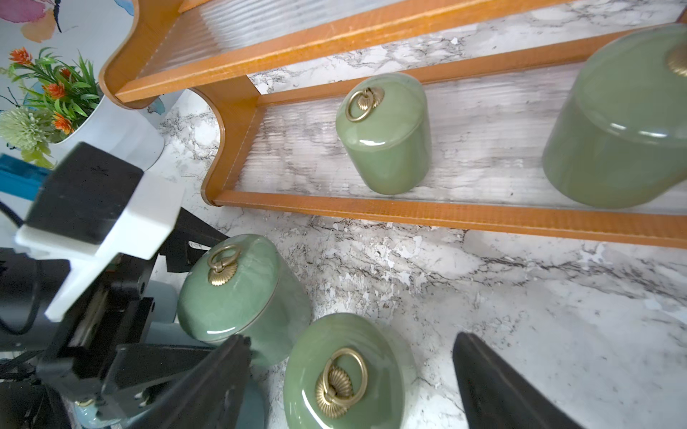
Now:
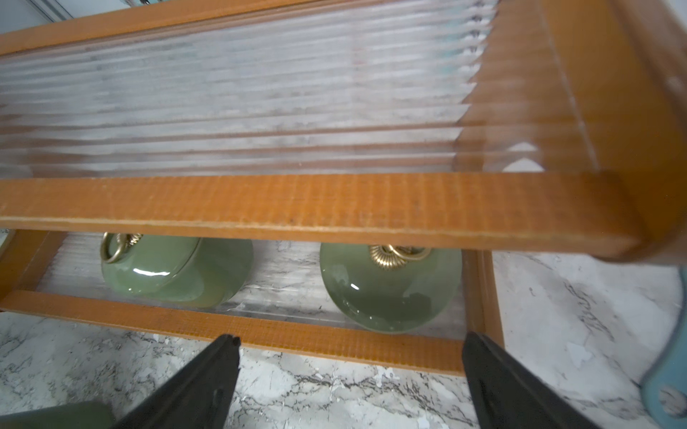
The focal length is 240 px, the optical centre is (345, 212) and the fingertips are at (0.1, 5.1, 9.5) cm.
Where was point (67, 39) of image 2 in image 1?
out of view
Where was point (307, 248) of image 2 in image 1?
[477, 155]
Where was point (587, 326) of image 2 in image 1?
out of view
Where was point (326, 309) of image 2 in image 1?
[508, 201]
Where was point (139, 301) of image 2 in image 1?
[326, 193]
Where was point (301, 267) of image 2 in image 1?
[473, 170]
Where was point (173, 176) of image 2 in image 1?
out of view
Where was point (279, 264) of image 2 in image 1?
[448, 169]
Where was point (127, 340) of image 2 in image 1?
[311, 229]
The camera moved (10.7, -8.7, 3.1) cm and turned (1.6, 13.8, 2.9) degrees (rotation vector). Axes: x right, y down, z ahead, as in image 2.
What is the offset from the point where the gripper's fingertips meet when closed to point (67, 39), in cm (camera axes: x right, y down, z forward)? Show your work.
Same point in image 1: out of view, so can't triangulate
Depth ≈ 15.8 cm
Right of the camera ≈ -18.4 cm
Down from the camera ≈ -10.7 cm
Offset = (right, down, depth) − fingertips = (-18.4, -10.7, 15.8) − (0.1, 5.1, 9.5) = (-18.5, -15.8, 6.3) cm
Would the fingertips close on that exact spot? no
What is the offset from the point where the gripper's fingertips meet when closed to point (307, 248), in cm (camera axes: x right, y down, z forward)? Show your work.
Same point in image 1: (477, 155)
Lens distortion: small
Without the rotation = (477, 155) rotated by (-1.6, -13.8, -2.9) degrees = (406, 162)
Shift in x = 406 − 307 = 99 px
Pixels from centre = 406 − 345 = 61 px
Depth = (focal length × move right − pixels from centre × move ahead) ÷ shift = (240 × 10.7 − 61 × 3.1) ÷ 99 = (2568 − 189.1) ÷ 99 = 2378.9 ÷ 99 = 24.0 cm
Right of the camera ≈ -3.7 cm
Down from the camera ≈ 3.4 cm
Offset = (right, down, depth) − fingertips = (-3.7, 3.4, 24.0) − (0.1, 5.1, 9.5) = (-3.8, -1.7, 14.5) cm
Would the fingertips close on that exact spot? no
